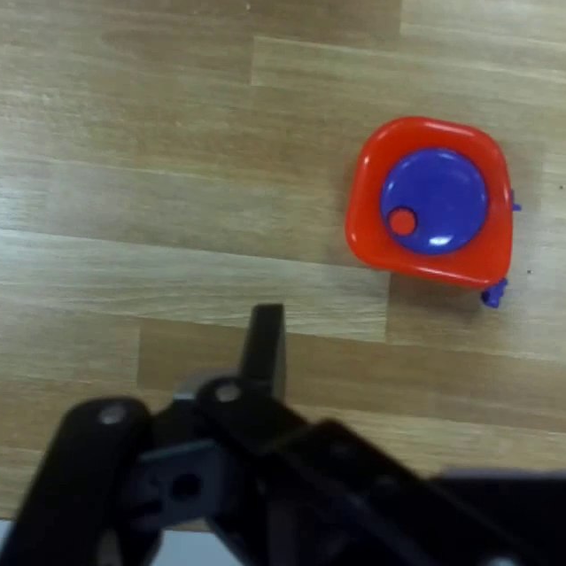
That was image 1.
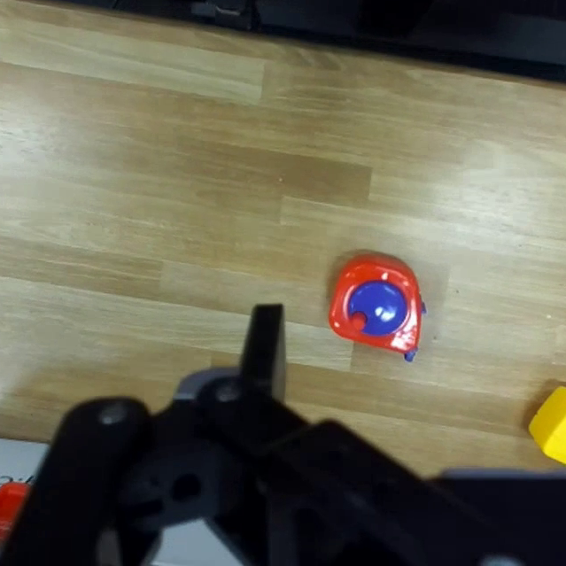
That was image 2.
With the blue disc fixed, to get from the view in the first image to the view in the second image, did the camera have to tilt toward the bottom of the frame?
no

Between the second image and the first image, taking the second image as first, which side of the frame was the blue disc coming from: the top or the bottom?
the bottom

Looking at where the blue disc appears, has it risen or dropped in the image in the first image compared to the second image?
risen

